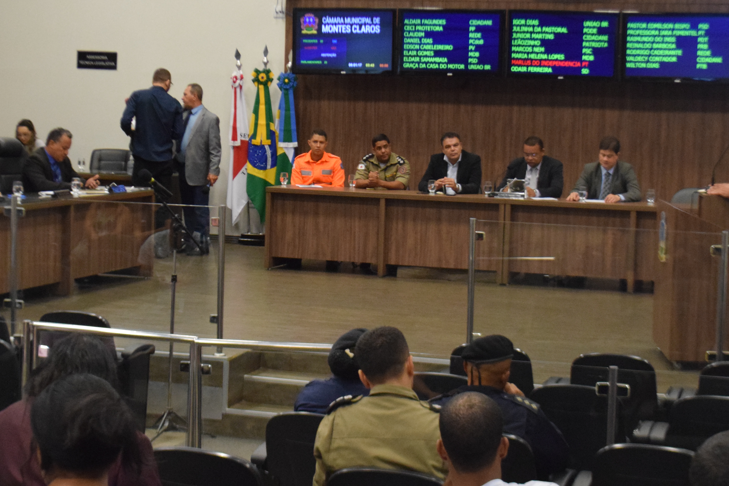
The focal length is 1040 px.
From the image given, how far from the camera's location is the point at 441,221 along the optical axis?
27.8 ft

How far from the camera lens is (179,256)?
19.7 ft

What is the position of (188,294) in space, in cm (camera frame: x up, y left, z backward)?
(-30, 103, -606)

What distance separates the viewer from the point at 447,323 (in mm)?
5860

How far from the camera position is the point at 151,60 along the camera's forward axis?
1103 cm

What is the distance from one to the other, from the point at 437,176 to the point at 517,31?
1637 millimetres

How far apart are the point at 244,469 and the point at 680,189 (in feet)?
24.8

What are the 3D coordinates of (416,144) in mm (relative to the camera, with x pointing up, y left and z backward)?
(970, -516, -10262)

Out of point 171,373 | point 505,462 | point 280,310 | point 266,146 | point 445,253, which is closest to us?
point 505,462

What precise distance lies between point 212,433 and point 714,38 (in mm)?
6320

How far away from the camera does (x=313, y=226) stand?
29.1 feet

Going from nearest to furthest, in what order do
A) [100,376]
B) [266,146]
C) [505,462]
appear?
[100,376], [505,462], [266,146]

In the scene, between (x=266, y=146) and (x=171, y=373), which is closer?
(x=171, y=373)

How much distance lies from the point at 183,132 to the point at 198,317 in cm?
412

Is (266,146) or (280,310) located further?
(266,146)

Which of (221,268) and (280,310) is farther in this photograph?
(280,310)

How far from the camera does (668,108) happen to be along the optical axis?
379 inches

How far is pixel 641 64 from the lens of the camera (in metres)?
9.28

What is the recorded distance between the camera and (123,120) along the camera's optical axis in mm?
9548

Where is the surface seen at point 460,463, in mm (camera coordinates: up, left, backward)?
(-486, -212, -2295)

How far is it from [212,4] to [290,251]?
3.31 meters

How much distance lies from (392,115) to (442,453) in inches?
315

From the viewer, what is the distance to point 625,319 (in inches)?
217
